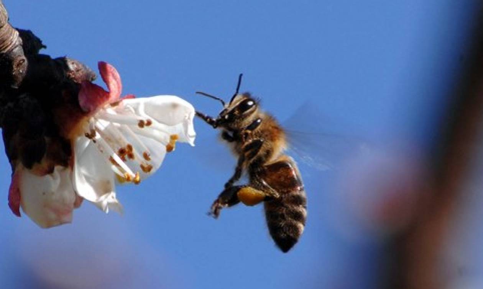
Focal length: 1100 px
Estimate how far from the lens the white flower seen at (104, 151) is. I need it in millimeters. 80 mm
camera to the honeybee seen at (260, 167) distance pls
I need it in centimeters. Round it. 9 cm
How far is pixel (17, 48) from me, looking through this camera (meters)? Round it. 0.07 m
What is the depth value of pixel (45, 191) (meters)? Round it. 0.07 m
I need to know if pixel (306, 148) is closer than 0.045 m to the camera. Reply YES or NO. NO
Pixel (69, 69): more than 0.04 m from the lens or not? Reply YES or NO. YES
